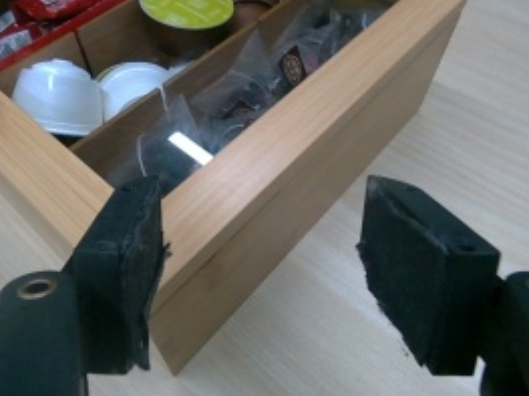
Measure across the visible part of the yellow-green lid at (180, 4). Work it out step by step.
Physical span ≈ 5.2 cm
Edge pixels: (141, 4), (232, 4)
Span in pixels = 232 - 141 = 91 px
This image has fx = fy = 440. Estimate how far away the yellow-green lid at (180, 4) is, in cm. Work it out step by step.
Distance = focal length * physical span / span in pixels = 440 * 5.2 / 91 = 25.1 cm
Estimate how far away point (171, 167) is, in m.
0.203
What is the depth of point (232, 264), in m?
0.176
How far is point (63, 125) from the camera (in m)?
0.206
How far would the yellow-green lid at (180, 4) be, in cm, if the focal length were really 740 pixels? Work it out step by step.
Distance = focal length * physical span / span in pixels = 740 * 5.2 / 91 = 42.3 cm
